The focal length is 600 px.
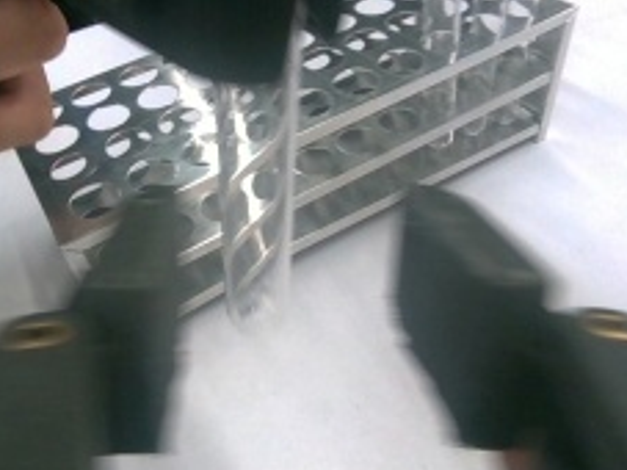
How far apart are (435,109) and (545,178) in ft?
0.234

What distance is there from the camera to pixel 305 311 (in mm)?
261

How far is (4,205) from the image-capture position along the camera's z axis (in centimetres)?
32.4

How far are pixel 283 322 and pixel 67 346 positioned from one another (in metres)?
0.193

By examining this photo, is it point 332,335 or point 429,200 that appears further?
point 332,335

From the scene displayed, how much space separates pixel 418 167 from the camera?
29.3cm

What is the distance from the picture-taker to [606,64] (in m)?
0.373

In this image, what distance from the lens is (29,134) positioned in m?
0.172

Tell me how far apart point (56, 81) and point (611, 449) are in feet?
1.406

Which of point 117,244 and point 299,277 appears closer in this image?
point 117,244

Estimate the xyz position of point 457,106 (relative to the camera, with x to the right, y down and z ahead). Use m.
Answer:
(0.065, -0.059, 0.283)

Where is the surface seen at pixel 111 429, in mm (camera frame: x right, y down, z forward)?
(-27, 26, 78)

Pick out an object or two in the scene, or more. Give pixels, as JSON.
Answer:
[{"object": "hanging tube", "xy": [258, 186]}]

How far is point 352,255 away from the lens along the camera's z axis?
282mm

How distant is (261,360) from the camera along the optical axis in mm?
245

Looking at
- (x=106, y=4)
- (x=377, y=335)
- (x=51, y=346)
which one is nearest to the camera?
(x=51, y=346)

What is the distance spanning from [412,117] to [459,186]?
0.165ft

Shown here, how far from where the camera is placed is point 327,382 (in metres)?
0.237
